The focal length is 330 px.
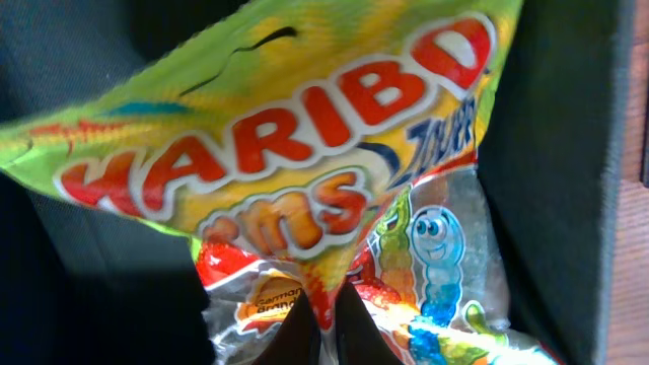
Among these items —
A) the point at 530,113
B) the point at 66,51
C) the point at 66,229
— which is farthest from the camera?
the point at 66,229

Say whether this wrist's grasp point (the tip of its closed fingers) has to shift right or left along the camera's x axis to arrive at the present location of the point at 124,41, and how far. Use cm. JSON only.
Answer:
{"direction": "left", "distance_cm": 7.7}

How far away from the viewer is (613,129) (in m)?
0.074

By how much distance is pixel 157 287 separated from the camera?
0.158 metres

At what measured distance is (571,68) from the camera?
83 millimetres

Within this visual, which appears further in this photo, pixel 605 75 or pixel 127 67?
pixel 127 67

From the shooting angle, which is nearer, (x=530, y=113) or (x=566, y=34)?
(x=566, y=34)

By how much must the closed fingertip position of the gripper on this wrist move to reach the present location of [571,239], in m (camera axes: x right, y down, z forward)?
(0.072, -0.017, -0.001)

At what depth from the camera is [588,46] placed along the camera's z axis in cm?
7.6

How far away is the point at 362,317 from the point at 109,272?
0.139 meters

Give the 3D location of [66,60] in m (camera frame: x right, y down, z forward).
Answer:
(-0.101, -0.047, 0.126)

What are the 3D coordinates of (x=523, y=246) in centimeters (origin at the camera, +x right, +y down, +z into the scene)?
(7.3, 2.4, 12.2)

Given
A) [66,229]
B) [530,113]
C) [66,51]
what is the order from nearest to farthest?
1. [530,113]
2. [66,51]
3. [66,229]

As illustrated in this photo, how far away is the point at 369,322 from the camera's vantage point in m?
0.070

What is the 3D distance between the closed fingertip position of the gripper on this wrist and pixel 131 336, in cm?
12.9

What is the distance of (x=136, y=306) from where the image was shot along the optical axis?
0.527ft

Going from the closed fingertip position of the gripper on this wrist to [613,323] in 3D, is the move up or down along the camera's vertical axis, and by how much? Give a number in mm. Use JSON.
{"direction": "down", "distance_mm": 50}

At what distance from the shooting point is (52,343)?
0.456 feet

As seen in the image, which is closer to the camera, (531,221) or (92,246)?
(531,221)

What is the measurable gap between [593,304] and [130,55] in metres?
0.176

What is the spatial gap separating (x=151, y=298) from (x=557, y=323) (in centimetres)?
17.1

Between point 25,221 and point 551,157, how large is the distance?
19.8cm

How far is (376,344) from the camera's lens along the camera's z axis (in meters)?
0.060

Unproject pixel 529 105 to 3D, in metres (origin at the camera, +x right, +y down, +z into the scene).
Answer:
(0.064, -0.024, 0.103)

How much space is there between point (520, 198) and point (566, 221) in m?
0.024

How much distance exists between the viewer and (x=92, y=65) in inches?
4.99
